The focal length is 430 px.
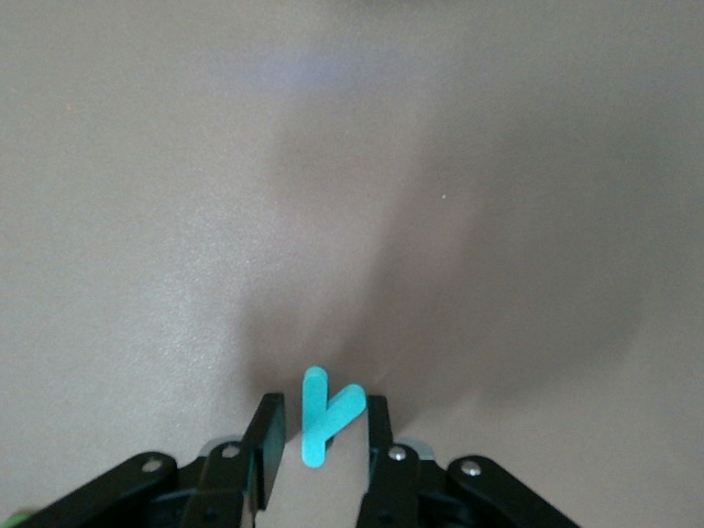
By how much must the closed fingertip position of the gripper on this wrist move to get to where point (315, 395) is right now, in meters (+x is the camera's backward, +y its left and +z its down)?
(0.015, 0.003, -0.014)

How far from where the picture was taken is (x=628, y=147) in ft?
0.467

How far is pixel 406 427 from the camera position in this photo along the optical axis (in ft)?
0.515

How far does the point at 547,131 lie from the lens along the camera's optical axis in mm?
142

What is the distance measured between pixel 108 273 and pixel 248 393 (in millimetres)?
66

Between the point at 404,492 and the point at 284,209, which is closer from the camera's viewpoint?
the point at 404,492

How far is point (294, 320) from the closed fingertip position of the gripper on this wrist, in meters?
0.043

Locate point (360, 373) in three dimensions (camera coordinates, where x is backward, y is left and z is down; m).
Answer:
(-0.155, -0.002, 0.039)

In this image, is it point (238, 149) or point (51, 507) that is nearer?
point (51, 507)

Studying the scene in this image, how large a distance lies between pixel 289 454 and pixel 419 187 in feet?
0.359

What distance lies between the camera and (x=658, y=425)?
0.509 feet

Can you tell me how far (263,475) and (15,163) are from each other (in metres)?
0.136

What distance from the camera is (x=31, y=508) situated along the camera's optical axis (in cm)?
16.4

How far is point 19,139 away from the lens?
14.6 cm

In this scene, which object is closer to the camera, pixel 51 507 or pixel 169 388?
pixel 51 507

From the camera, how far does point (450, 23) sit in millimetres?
139

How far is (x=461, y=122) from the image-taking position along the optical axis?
0.143 m

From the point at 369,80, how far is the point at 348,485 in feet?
0.481

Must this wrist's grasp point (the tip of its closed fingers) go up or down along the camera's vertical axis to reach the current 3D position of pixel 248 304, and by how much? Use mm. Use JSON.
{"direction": "up", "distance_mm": 46}

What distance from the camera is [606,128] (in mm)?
142

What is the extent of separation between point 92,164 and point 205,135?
4.1 centimetres

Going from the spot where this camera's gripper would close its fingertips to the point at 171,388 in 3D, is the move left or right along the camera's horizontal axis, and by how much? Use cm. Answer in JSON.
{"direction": "left", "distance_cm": 5.7}

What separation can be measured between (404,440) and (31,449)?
0.142 metres

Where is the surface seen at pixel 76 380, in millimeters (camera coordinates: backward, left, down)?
(-157, 104, 43)

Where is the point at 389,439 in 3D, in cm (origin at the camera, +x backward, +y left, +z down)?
(-12.6, -1.0, 5.2)
